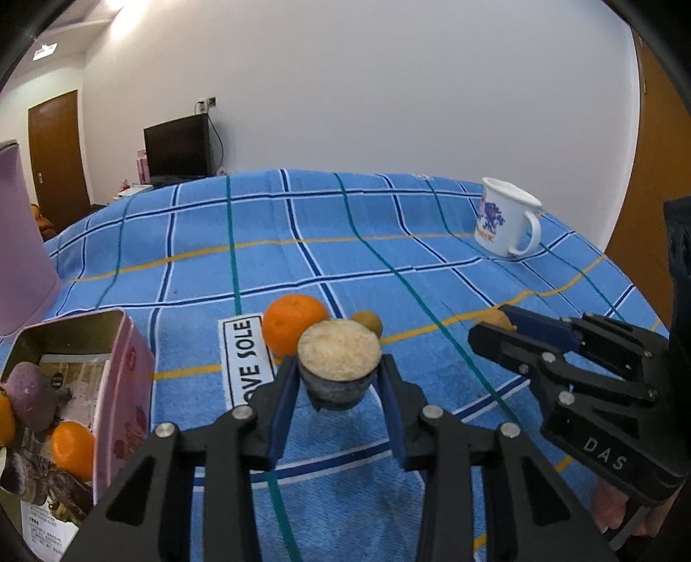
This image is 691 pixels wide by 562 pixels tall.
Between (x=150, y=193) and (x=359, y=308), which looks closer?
(x=359, y=308)

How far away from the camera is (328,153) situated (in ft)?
4.115

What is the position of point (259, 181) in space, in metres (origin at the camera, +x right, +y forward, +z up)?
(-0.107, 0.324, 0.154)

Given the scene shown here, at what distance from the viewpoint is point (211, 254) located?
0.876 ft

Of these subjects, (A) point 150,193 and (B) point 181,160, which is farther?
(B) point 181,160

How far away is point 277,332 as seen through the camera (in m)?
0.162

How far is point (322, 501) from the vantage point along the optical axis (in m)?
0.104

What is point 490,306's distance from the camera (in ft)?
0.767

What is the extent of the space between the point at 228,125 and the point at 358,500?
1.836 metres

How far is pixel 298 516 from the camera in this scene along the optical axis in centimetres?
9.6

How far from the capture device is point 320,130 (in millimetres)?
1191

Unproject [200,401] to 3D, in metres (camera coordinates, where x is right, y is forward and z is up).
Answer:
(-0.087, 0.142, -0.067)

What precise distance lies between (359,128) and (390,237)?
1.094m

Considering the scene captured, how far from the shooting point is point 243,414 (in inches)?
2.99

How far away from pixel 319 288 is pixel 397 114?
1.203 meters

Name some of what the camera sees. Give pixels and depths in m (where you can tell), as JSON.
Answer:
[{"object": "small kiwi", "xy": [367, 322]}, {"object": "pink tin box", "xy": [125, 381], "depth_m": 0.111}, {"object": "white mug", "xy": [505, 222], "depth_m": 0.302}, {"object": "purple fruit", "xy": [28, 399]}]

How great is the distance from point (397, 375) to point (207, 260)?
0.242m

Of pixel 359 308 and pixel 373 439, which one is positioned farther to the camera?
pixel 359 308
